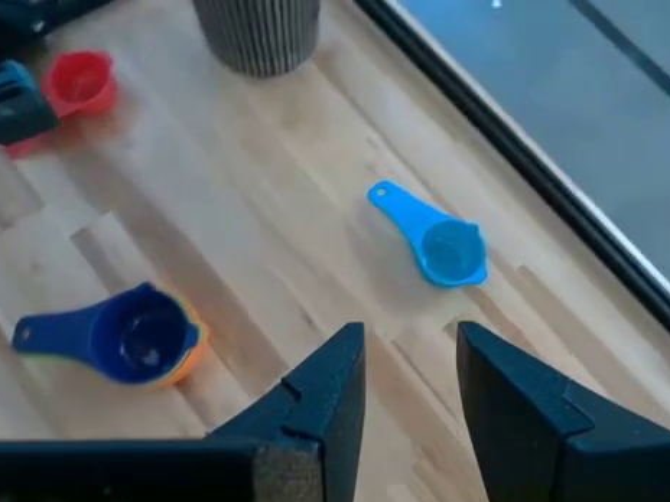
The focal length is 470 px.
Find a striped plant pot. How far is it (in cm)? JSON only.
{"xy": [259, 31], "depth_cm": 45.2}
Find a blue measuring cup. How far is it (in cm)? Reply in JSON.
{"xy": [445, 238], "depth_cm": 46.0}
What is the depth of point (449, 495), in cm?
41.5
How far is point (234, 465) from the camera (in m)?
0.034
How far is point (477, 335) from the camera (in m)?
0.096
